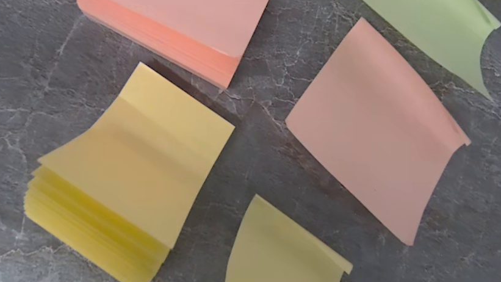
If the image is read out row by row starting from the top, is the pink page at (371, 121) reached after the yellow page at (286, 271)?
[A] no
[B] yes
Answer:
A
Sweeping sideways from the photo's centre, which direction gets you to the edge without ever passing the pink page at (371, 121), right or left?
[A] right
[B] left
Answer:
B
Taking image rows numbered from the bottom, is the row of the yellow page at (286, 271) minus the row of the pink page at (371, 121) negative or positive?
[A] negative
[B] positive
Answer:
A
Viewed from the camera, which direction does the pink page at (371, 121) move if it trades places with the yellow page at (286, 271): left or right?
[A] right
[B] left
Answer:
B
